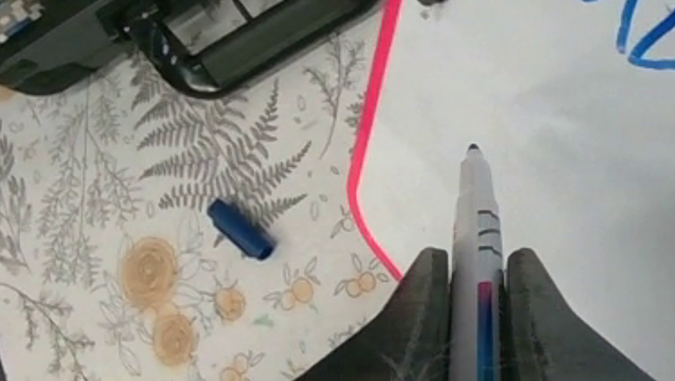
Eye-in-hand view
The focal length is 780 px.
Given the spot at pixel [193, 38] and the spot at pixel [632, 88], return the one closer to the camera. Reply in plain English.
I'd say the spot at pixel [632, 88].

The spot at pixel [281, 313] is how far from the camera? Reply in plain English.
Estimated at 41.6 cm.

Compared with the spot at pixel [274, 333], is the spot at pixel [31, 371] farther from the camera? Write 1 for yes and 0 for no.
1

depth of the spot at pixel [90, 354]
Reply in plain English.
Looks like 47.1 cm.

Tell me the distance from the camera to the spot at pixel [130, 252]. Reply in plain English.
47.0 cm.

